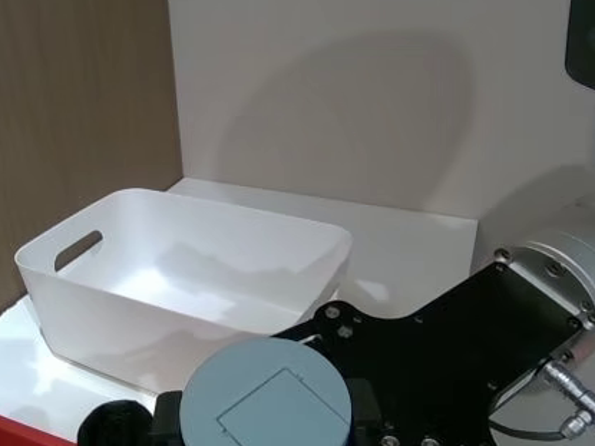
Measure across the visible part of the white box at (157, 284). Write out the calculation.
Physical span ≈ 27.7 cm
Edge pixels: (49, 345), (280, 215)
Span in pixels = sqrt((280 - 49)^2 + (345 - 215)^2) = 265 px
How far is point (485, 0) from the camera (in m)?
0.654
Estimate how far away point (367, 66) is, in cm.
74.8
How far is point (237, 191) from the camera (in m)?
0.909
